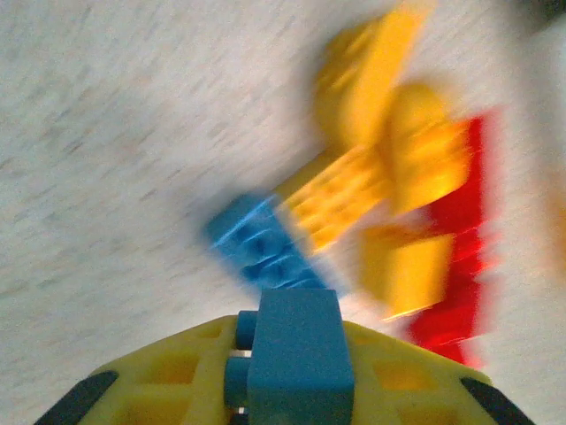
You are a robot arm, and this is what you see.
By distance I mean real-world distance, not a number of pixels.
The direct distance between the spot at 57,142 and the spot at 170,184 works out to 4.2 cm.
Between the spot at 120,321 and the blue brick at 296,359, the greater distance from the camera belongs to the spot at 120,321.
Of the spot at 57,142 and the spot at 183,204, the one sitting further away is the spot at 183,204.
